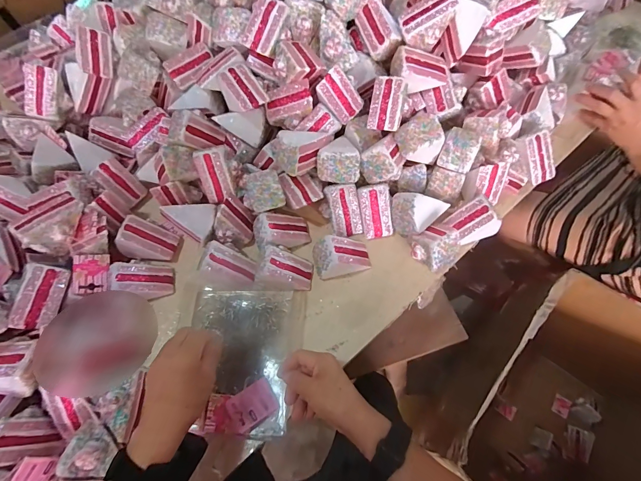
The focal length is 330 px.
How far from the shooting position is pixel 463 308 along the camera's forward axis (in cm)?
127.6

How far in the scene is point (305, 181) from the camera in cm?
55.0

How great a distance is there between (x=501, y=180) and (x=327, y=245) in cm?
31.1

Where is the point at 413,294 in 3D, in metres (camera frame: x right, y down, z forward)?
(0.150, 0.087, 0.527)

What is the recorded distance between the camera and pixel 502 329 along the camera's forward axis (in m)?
0.880

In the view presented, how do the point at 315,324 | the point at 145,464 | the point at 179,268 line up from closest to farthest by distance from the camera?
1. the point at 145,464
2. the point at 315,324
3. the point at 179,268

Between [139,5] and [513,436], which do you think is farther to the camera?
[513,436]

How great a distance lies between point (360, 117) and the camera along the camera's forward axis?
569mm

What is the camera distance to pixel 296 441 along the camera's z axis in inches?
42.79

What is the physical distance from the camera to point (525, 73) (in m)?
0.663

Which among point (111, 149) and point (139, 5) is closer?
point (139, 5)

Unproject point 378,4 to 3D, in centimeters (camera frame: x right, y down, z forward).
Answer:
(9.9, -40.1, 55.6)

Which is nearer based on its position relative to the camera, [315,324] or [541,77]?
[315,324]

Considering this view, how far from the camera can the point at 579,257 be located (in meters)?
0.781

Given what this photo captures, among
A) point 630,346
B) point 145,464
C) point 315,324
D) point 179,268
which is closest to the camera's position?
point 145,464

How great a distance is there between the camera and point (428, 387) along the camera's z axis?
1.315 metres

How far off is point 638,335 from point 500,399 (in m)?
0.501

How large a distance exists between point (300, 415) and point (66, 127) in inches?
26.99

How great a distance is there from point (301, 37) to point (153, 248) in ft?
1.458

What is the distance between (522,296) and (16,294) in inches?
42.87

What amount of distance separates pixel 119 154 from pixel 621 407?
1.539 m

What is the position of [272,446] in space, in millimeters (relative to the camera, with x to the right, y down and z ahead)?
(-158, 679, 1079)

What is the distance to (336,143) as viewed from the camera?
0.551 metres
